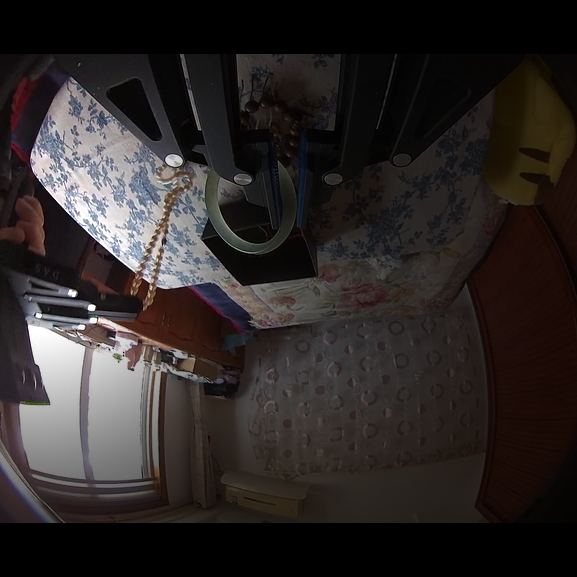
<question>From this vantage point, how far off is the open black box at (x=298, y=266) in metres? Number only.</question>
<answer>0.348</answer>
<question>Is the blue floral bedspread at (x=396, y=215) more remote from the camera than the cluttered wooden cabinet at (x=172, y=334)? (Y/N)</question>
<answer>N</answer>
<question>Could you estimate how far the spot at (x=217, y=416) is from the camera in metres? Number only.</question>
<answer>2.054</answer>
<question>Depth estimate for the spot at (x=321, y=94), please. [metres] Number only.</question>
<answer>0.160</answer>
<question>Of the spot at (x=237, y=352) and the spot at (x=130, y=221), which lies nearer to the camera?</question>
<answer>spot at (x=130, y=221)</answer>
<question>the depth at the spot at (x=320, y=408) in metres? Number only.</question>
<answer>1.806</answer>
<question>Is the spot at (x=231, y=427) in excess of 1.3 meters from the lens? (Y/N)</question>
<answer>Y</answer>
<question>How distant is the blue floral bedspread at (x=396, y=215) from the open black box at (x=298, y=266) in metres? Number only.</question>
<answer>0.172</answer>
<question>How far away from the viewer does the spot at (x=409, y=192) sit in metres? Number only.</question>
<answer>0.257</answer>
